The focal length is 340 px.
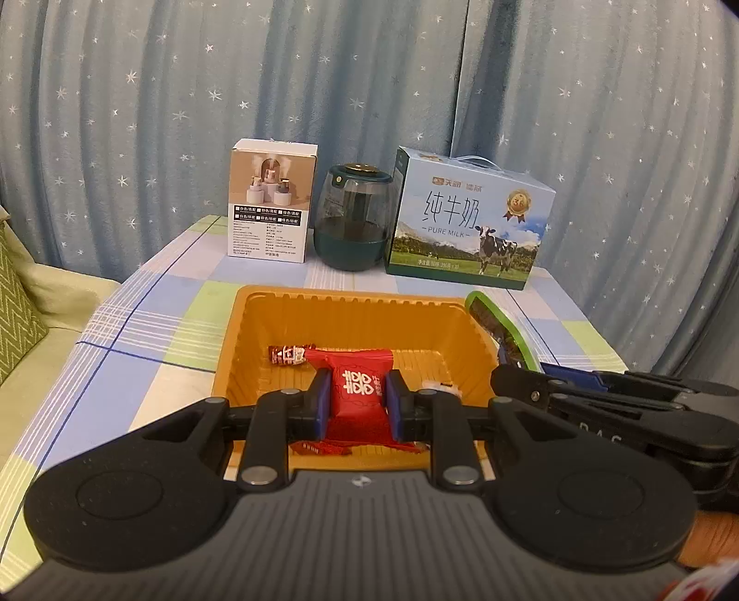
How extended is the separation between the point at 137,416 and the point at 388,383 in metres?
0.281

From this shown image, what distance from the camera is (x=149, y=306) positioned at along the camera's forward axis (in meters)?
0.408

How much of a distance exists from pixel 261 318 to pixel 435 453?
0.330 metres

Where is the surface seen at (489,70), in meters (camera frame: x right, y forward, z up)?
(0.287, 0.610, 0.493)

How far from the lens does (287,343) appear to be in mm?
395

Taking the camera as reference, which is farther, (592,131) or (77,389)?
(592,131)

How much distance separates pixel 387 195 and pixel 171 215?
22.65 inches

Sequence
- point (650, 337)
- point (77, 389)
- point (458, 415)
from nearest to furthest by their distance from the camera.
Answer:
point (458, 415) → point (77, 389) → point (650, 337)

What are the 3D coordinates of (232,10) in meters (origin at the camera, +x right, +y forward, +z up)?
(-0.271, 0.508, 0.597)

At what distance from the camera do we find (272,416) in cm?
8.5

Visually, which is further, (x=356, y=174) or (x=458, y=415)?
(x=356, y=174)

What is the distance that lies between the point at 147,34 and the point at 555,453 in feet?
3.079

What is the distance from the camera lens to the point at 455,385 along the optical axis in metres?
0.372

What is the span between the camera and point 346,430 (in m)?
0.134

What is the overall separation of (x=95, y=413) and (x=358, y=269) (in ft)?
1.473

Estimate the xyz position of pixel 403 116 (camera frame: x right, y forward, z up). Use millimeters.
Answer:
(83, 605, 341)

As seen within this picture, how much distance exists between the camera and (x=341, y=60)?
2.025ft

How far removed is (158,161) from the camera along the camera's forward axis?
69.0 cm

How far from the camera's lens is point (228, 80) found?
0.598 m

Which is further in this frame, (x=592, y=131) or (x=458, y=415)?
(x=592, y=131)

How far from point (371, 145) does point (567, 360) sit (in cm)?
59.0

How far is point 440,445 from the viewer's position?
72 mm

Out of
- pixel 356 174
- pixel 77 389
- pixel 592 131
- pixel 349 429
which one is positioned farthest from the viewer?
pixel 592 131
